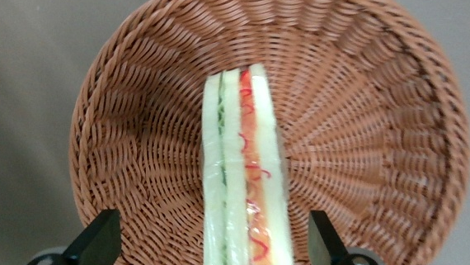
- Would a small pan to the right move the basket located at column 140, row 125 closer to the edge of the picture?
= yes
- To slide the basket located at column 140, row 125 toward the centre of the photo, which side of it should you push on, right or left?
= left
